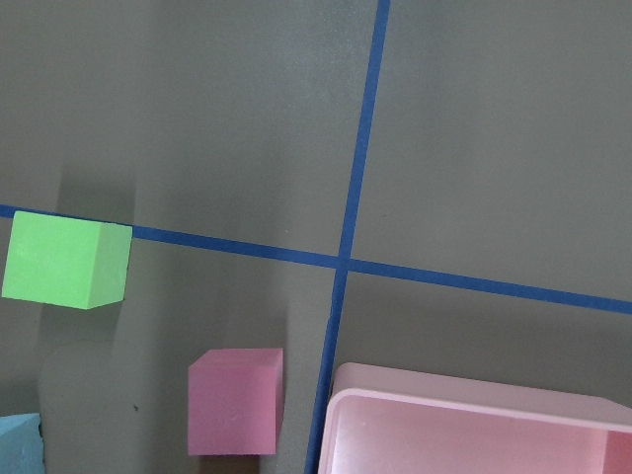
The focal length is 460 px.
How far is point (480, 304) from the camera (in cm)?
37.7
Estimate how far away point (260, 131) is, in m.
0.379
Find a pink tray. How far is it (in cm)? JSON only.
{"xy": [400, 422], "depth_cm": 37.3}
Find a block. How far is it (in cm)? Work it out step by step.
Location: (64, 261)
Edges: (61, 305), (73, 218)
Apparent size = √((73 − 61)² + (305 − 218)²) = 88 px
Actual size ≈ 6.1 cm
Depth = focal length × actual size / apparent size = 460 × 6.1 / 88 = 31.9 cm
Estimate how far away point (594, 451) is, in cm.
37.2
